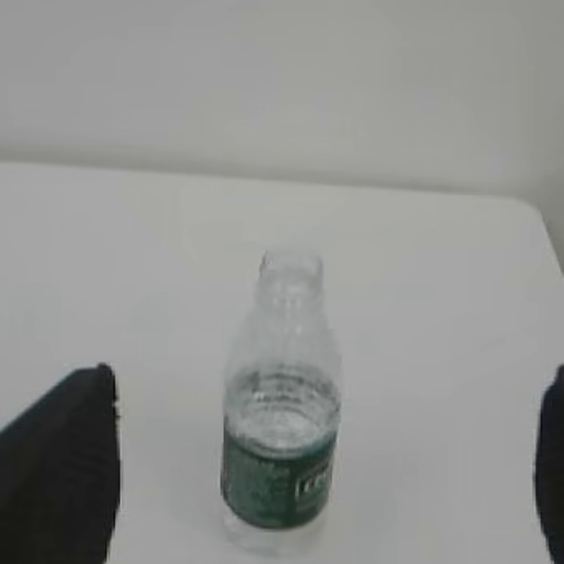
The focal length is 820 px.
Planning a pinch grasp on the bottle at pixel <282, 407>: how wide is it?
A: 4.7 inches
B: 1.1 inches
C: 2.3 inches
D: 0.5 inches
C

